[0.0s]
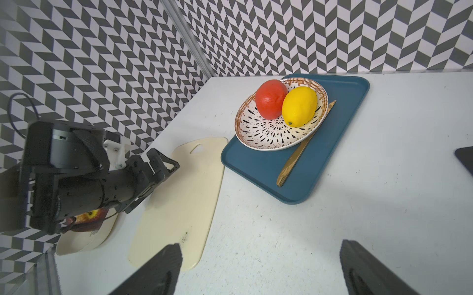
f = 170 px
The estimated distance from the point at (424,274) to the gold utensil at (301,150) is 195mm.
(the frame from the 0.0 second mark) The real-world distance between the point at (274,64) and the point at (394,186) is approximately 410mm.
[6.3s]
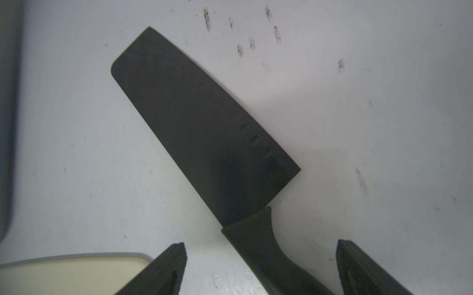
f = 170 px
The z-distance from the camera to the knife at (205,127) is 129mm.
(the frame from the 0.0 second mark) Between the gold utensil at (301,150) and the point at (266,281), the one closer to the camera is the point at (266,281).
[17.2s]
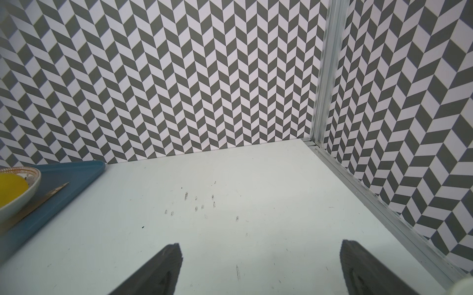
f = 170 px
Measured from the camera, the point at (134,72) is 372mm away.
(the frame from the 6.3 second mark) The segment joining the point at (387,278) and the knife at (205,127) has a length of 123mm.
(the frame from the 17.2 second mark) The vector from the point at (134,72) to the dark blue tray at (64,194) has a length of 273mm.
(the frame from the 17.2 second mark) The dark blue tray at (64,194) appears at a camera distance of 327mm.
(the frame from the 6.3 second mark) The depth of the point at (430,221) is 96mm.
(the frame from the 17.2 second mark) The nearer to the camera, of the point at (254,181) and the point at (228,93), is the point at (254,181).
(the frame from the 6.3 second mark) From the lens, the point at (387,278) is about 62mm away.
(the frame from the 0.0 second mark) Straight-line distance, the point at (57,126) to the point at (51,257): 432mm.
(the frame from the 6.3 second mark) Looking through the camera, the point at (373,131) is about 111mm away.
